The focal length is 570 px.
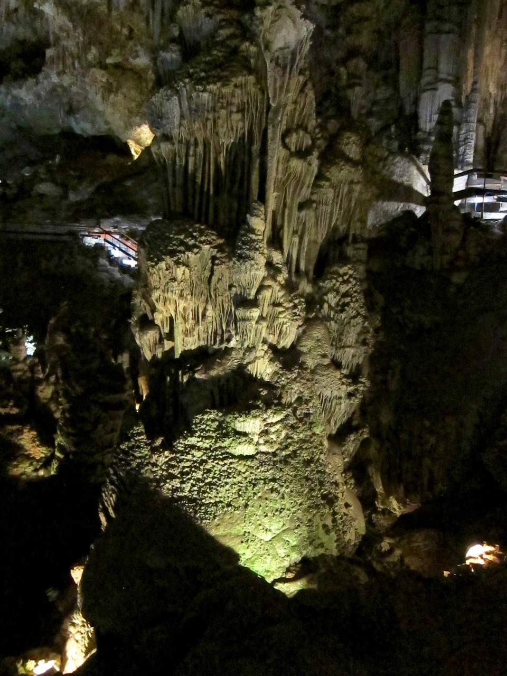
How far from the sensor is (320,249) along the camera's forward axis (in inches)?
323

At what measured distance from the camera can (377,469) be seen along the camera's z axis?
9172 millimetres

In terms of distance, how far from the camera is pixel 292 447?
725cm

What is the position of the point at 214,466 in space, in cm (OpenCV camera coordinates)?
(-47, 157, 694)

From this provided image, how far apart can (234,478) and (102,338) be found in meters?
6.66

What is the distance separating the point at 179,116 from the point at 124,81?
811 cm

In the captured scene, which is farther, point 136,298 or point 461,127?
point 461,127

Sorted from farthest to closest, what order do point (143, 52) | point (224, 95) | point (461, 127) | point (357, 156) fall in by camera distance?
1. point (461, 127)
2. point (143, 52)
3. point (357, 156)
4. point (224, 95)

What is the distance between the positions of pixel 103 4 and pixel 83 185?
4835 mm

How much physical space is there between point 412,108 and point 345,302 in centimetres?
942

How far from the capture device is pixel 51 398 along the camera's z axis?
12.2 metres

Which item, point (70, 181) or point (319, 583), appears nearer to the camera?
point (319, 583)

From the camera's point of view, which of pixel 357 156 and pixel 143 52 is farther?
pixel 143 52

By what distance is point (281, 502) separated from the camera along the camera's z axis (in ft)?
23.1

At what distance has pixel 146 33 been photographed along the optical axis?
39.7 ft

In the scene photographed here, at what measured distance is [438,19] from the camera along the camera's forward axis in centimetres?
1445

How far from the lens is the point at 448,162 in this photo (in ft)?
39.2

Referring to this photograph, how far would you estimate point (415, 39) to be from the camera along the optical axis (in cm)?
1466

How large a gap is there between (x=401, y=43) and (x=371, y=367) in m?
9.43

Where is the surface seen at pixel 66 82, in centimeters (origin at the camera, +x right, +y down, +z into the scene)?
(-462, -632, 1404)

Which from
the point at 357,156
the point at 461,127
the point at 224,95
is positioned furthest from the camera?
the point at 461,127

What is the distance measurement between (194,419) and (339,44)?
9269 millimetres

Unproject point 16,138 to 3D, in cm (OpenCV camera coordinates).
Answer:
(-687, -580, 1645)
